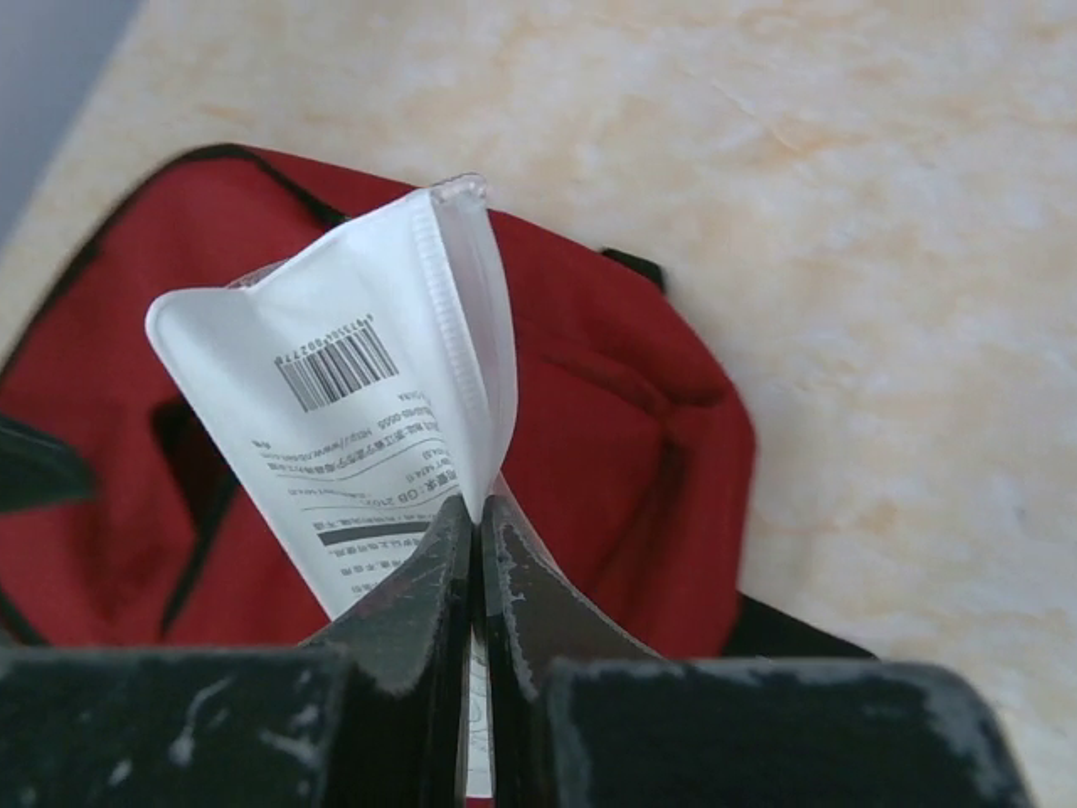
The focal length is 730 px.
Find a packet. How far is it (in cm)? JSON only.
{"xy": [339, 361], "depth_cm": 13.9}
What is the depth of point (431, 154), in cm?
48.2
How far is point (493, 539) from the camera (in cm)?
11.5
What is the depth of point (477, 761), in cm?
11.1
